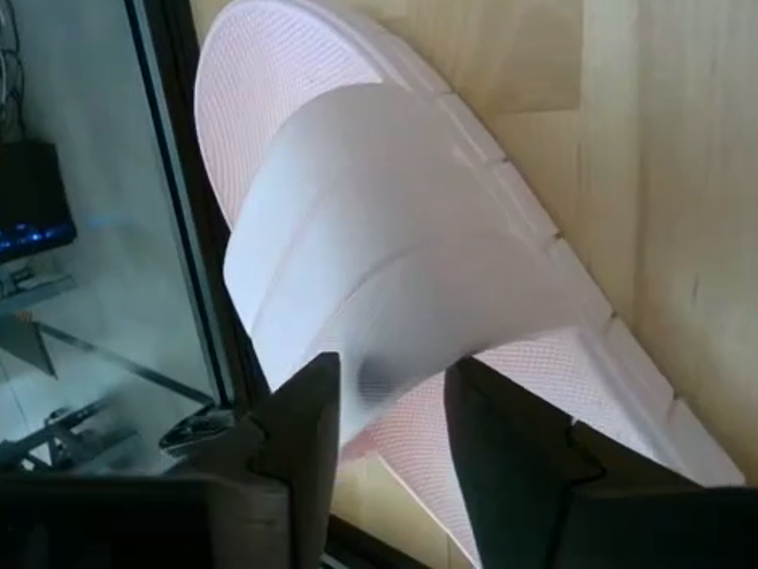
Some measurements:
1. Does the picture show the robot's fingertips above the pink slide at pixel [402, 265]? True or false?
False.
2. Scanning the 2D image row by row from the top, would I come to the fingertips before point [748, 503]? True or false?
True.
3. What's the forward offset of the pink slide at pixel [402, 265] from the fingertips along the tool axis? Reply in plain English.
The forward distance from the fingertips along the approach axis to the pink slide at pixel [402, 265] is 0.9 centimetres.
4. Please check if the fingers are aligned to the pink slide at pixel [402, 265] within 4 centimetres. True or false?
true
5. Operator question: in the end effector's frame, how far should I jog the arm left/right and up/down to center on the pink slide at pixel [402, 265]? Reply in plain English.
To line the gripper up with the pink slide at pixel [402, 265] in its own frame, it should move 0.1 centimetres right and 2.1 centimetres up.
